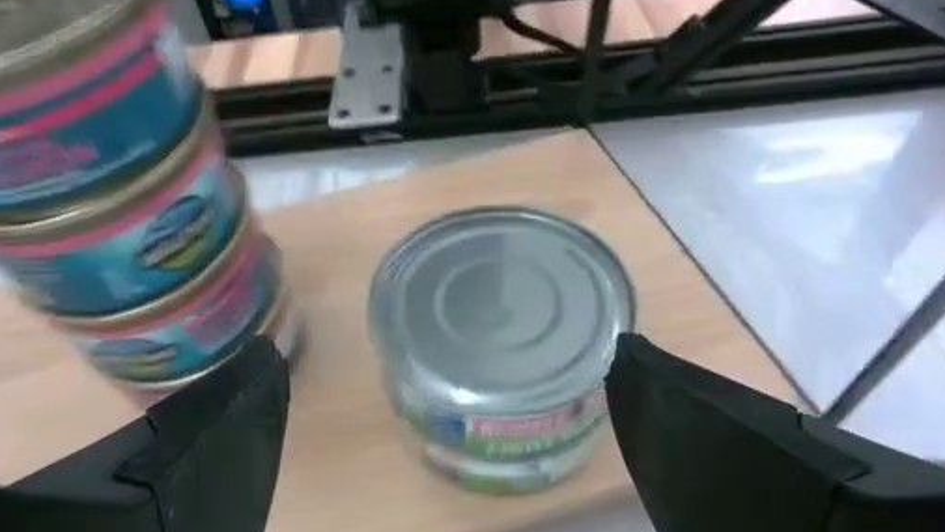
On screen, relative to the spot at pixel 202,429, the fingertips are higher.
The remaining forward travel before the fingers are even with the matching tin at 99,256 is 5.5 centimetres.
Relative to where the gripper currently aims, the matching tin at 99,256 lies 8.8 centimetres to the left and 0.2 centimetres up.
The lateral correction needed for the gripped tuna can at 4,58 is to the left.
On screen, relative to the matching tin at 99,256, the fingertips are lower.
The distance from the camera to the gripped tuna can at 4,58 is 12.5 centimetres.
